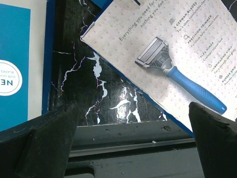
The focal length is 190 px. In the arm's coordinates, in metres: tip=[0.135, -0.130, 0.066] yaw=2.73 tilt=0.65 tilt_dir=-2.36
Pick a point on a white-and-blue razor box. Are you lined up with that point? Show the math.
White-and-blue razor box: pixel (175, 57)
Spot straight below the gripper: (120, 85)
Gap right in the image ~ 0.044 m
Gap up in the image ~ 0.036 m
Image right, in the arm's axes = (cos(yaw), sin(yaw)) = (cos(2.73), sin(2.73)) = (-0.916, 0.400)
Image up, in the arm's axes = (-sin(yaw), cos(yaw)) = (-0.400, -0.916)
Move = gap right * image right + gap up * image up = 0.044 * (-0.916, 0.400) + 0.036 * (-0.400, -0.916) = (-0.055, -0.015) m
Goal = tip + move = (0.135, -0.130) + (-0.055, -0.015) = (0.080, -0.145) m
Length of the move = sqrt((-0.055)**2 + (-0.015)**2) = 0.057 m
Lined up (within 0.02 m)? 0.057 >= 0.02, so no
